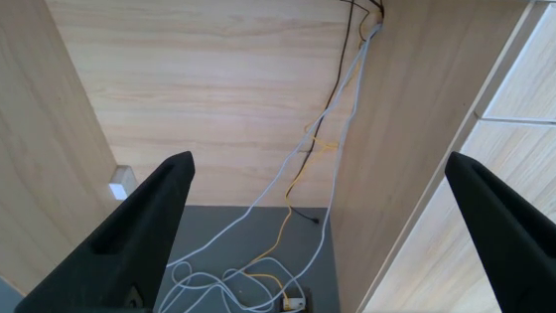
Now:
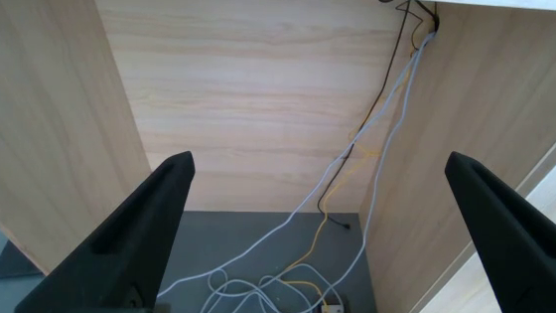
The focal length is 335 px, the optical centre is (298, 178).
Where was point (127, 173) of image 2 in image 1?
[85, 165]
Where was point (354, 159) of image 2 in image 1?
[316, 152]
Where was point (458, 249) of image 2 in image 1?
[395, 237]
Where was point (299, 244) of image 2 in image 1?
[266, 238]
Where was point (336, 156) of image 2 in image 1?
[294, 149]
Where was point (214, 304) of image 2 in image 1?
[177, 296]
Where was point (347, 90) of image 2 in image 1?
[302, 83]
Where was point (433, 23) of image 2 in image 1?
[380, 14]
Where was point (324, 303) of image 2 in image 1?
[284, 296]
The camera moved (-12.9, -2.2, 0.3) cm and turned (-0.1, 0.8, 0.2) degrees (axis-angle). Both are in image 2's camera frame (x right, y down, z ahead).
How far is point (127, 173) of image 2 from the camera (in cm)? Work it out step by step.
In image 1: (85, 165)
Lens distortion: small
Without the rotation = (85, 165) rotated by (0.1, -0.8, -0.2) degrees = (78, 165)
Parallax in x = 78 − 127 = -49 px
Pixels from centre = 78 − 298 = -220 px
Depth = (focal length × move right − pixels from centre × move ahead) ÷ parallax = (335 × (-12.9) − (-220) × 0.3) ÷ (-49) = (-4321.5 − (-66)) ÷ (-49) = -4255.5 ÷ (-49) = 86.8 cm
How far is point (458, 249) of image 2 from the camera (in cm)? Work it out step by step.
In image 1: (395, 237)
Lens distortion: small
Without the rotation = (395, 237) rotated by (0.1, -0.8, -0.2) degrees = (390, 236)
Parallax in x = 390 − 458 = -68 px
Pixels from centre = 390 − 298 = 92 px
Depth = (focal length × move right − pixels from centre × move ahead) ÷ parallax = (335 × (-12.9) − 92 × 0.3) ÷ (-68) = (-4321.5 − 27.6) ÷ (-68) = -4349.1 ÷ (-68) = 64.0 cm
